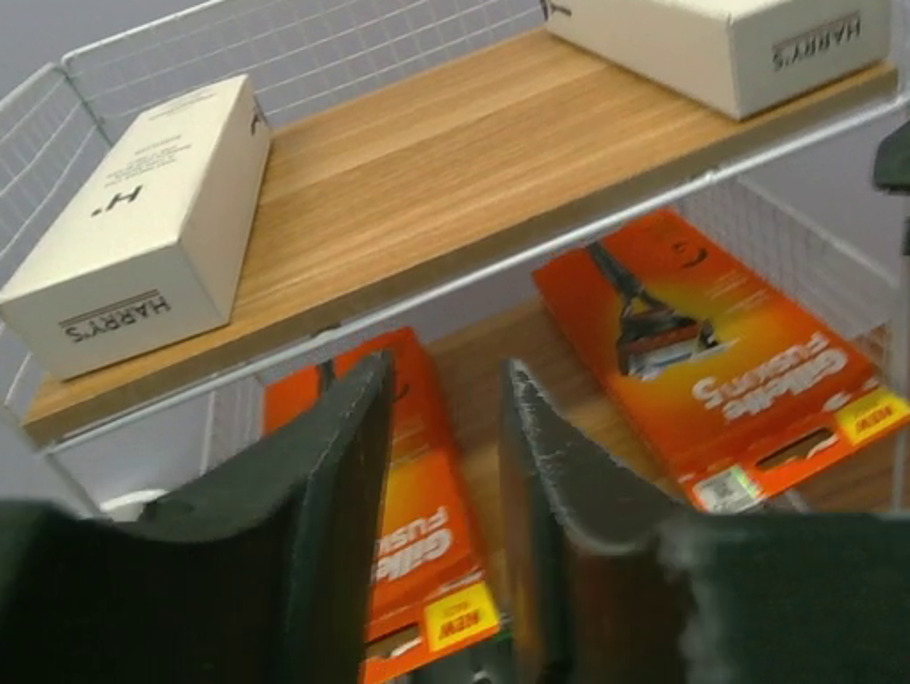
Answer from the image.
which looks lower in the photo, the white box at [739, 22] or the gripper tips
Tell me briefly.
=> The gripper tips are lower in the photo.
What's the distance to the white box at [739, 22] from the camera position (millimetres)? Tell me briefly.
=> It's roughly 202 mm from the lens.
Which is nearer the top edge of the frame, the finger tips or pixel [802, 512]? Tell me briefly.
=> The finger tips are nearer the top of the frame than pixel [802, 512].
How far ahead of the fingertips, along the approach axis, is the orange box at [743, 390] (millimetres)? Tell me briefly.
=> Approx. 81 mm.
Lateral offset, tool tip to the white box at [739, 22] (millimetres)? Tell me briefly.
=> Approximately 84 mm right.
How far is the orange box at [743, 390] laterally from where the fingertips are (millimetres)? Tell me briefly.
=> 125 mm right or so.
